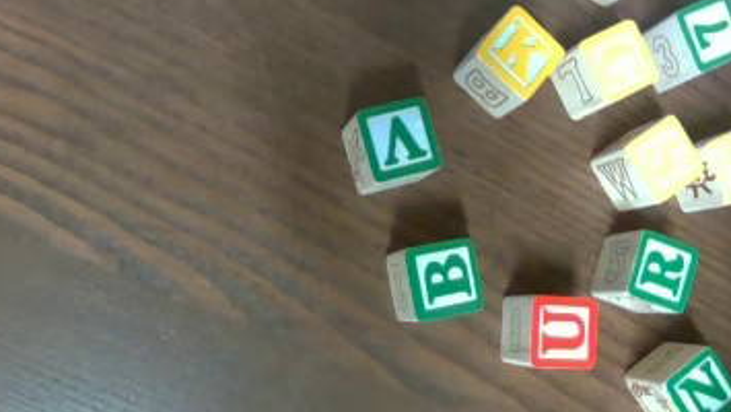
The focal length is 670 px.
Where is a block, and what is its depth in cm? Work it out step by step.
Pixel: (505, 71)
Opposite edges: (474, 99), (544, 29)
Size in the image = sqrt((544 - 474)^2 + (99 - 29)^2) = 99 px
True size: about 4.0 cm
Distance from the camera = focal length * true size / size in the image = 670 * 4.0 / 99 = 27.1 cm
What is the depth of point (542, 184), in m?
0.313
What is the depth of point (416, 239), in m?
0.301
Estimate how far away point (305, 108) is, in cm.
29.3
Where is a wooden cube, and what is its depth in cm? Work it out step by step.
Pixel: (606, 73)
Opposite edges: (587, 38), (617, 99)
Size in the image = sqrt((617 - 587)^2 + (99 - 38)^2) = 68 px
True size: about 2.9 cm
Distance from the camera = focal length * true size / size in the image = 670 * 2.9 / 68 = 28.6 cm
